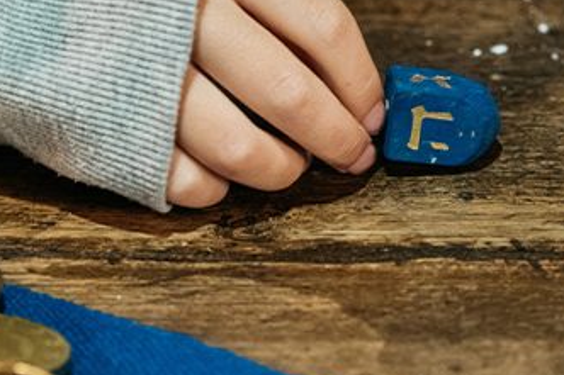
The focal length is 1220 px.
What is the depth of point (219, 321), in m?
0.274
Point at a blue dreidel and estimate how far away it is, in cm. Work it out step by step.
Location: (437, 117)
Endpoints: (386, 104), (496, 133)
Size in the image = sqrt((496 - 386)^2 + (133 - 104)^2) = 114 px
True size ≈ 3.0 cm
Distance = focal length * true size / size in the image = 1220 * 3.0 / 114 = 32.1 cm
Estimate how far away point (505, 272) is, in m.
0.287
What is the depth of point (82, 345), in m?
0.265
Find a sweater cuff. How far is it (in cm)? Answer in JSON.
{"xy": [85, 33], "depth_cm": 30.4}
